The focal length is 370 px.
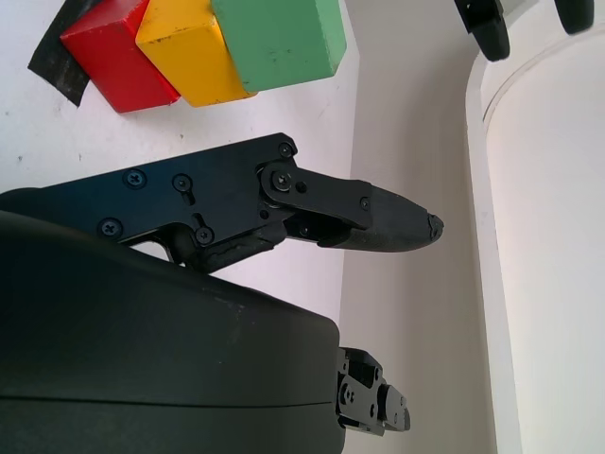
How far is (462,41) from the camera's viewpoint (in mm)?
823

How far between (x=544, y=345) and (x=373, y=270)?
272mm

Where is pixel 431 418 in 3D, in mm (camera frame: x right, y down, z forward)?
(171, 269, 522)

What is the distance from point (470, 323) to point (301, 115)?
39.6 centimetres

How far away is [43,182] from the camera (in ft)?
0.609

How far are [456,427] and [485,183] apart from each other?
1.136 ft

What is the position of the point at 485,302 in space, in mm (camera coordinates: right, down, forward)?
(219, 93, 463)

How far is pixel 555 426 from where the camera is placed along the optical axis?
1.588 ft

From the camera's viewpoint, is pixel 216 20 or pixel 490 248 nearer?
pixel 216 20

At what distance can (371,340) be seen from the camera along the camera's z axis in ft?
1.950

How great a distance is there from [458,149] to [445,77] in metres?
0.196

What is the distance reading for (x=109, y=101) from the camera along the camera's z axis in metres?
0.223

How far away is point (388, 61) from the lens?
864 millimetres

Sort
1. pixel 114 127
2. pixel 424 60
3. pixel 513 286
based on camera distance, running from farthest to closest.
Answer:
1. pixel 424 60
2. pixel 513 286
3. pixel 114 127

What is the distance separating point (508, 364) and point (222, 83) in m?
0.424

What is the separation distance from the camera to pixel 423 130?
749 mm

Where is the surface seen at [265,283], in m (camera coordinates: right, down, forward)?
(-0.050, 0.061, 0.414)

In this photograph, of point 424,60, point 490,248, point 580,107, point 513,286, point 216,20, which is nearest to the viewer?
point 216,20

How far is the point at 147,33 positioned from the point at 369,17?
92.2cm

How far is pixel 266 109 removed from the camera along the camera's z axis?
0.423 meters

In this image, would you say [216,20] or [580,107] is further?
[580,107]

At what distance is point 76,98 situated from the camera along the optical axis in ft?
0.669

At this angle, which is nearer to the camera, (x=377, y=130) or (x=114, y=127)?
(x=114, y=127)
